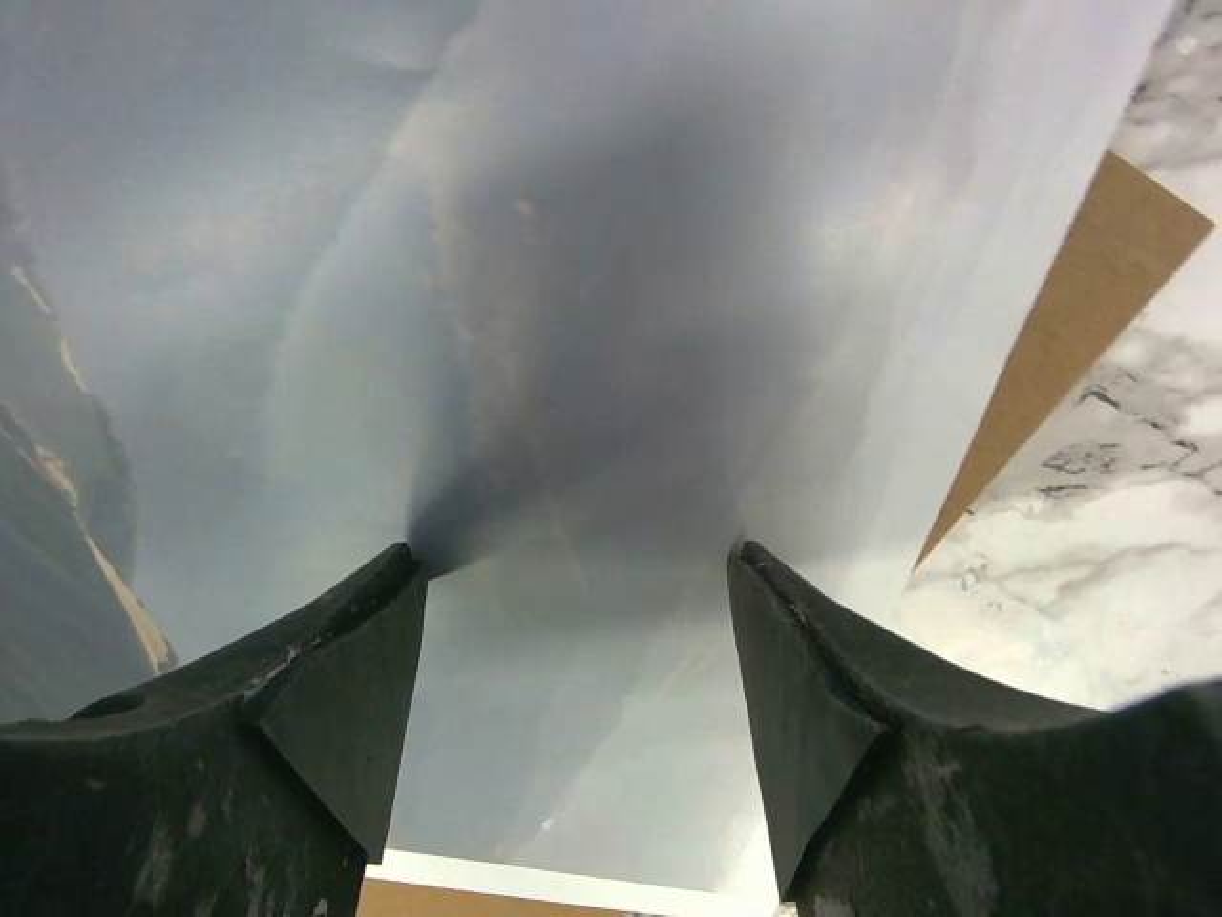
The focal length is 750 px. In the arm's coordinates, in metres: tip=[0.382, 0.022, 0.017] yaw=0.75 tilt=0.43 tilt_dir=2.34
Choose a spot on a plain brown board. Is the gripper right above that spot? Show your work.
Plain brown board: pixel (1135, 230)
Spot straight below the gripper: (588, 558)
Offset right in the image ≈ 0.093 m
Offset up in the image ≈ 0.062 m
Image right, in the arm's axes = (cos(yaw), sin(yaw)) = (cos(0.75), sin(0.75)) = (0.732, 0.682)
Image up, in the arm's axes = (-sin(yaw), cos(yaw)) = (-0.682, 0.732)
Move = offset right × image right + offset up × image up = 0.093 × (0.732, 0.682) + 0.062 × (-0.682, 0.732) = (0.026, 0.109) m
New position = tip + move = (0.382, 0.022) + (0.026, 0.109) = (0.408, 0.131) m
Length of the move = √(0.026² + 0.109²) = 0.112 m
Lined up (within 0.02 m)? 0.112 ≥ 0.02, so no
